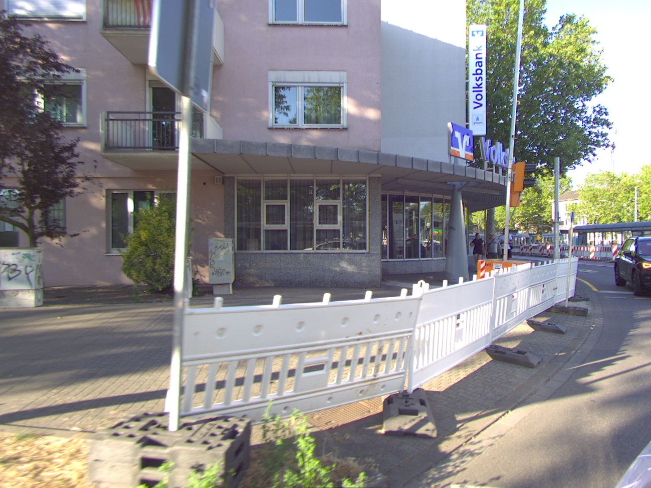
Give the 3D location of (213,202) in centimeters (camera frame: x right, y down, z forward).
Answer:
(-305, -110, 1120)

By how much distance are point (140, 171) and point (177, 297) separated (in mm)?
4079

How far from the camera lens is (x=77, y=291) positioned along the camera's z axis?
31.8ft

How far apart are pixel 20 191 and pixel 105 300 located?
323cm

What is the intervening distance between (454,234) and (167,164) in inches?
349

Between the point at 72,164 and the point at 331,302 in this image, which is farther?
the point at 72,164

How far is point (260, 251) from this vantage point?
1120 cm

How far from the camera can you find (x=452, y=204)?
13175 millimetres

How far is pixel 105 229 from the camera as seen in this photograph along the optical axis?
445 inches

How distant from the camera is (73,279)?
444 inches

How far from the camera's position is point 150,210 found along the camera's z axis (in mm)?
8989

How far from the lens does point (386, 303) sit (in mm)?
8731

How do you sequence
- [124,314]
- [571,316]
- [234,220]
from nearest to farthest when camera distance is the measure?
[124,314] < [571,316] < [234,220]

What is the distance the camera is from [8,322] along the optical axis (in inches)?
260

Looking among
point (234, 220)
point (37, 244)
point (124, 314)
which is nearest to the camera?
point (124, 314)

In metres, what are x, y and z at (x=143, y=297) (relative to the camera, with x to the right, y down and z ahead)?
(-3.96, 1.13, 8.99)

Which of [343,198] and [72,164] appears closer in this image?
[72,164]

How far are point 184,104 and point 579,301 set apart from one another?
10396 mm

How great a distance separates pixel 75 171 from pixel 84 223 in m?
1.34

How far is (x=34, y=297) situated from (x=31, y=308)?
0.92 ft

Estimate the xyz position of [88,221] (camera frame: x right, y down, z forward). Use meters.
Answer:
(-6.45, -0.60, 11.27)

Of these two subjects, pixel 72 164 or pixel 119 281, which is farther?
pixel 119 281

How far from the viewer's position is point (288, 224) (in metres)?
11.2
